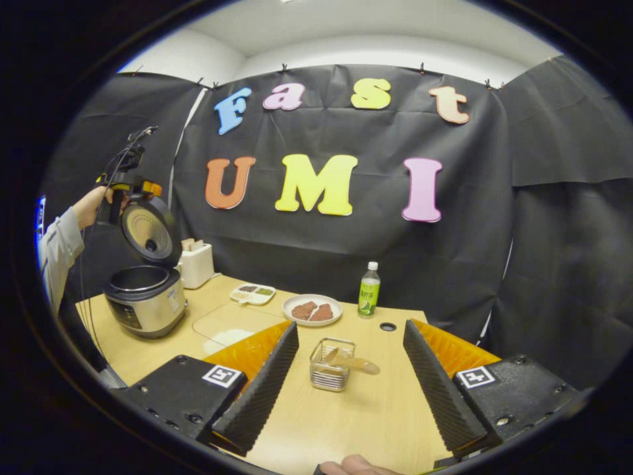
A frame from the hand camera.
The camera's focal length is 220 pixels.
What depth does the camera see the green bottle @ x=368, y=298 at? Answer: 63.3 cm
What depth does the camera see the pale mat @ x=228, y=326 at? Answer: 52.1 cm
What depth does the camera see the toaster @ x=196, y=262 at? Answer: 73.6 cm
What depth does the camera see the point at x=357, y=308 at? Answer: 70.3 cm
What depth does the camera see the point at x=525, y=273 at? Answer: 50.3 cm
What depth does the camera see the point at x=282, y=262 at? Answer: 94.9 cm
